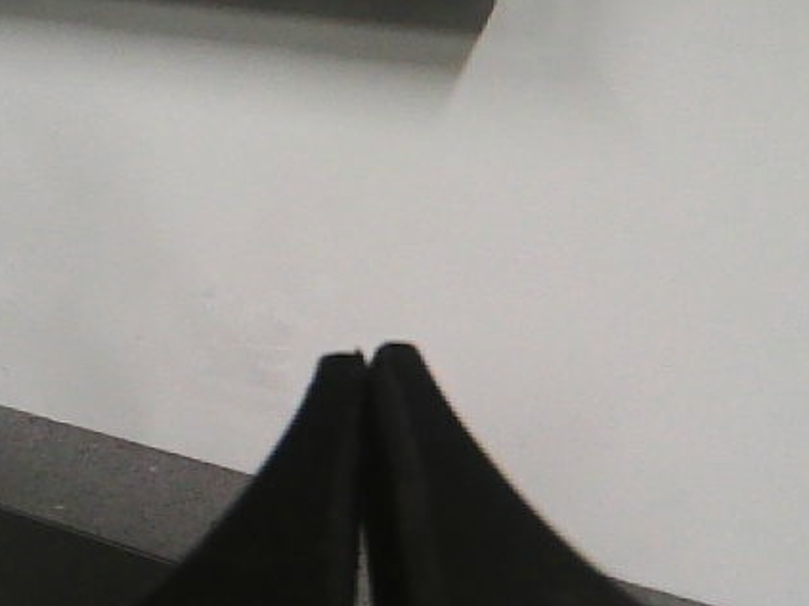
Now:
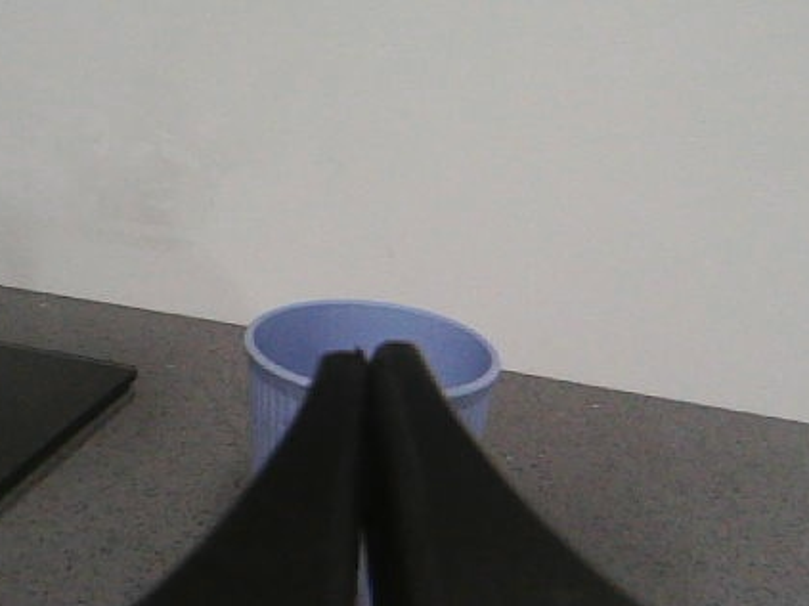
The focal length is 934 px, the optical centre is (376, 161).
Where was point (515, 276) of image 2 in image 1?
[670, 483]
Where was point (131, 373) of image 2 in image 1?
hidden
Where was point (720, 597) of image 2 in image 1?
out of view
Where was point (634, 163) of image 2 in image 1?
out of view
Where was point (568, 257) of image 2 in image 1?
[736, 468]
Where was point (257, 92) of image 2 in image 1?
[376, 255]
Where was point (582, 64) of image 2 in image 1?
[754, 247]
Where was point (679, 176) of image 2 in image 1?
out of view
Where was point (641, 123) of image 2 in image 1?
out of view
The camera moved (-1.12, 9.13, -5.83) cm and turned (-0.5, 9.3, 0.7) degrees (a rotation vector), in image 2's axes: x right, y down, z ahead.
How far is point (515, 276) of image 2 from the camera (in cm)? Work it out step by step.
In image 1: (670, 483)
Lens distortion: small
With the camera's turn undone = (670, 483) rotated by (0.5, -9.3, -0.7) degrees = (513, 460)
Shift in y = 460 − 276 = 184 px
Pixels from centre = 460 − 161 = 299 px
Depth = (focal length × move down − pixels from centre × move ahead) / shift = (934 × 9.13 − 299 × (-5.83)) / 184 = (8527.42 − (-1743.17)) / 184 = 10270.59 / 184 = 55.8 cm
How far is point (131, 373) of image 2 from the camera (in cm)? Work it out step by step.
In image 1: hidden, so can't triangulate
Depth by eye ≈ 49.2 cm
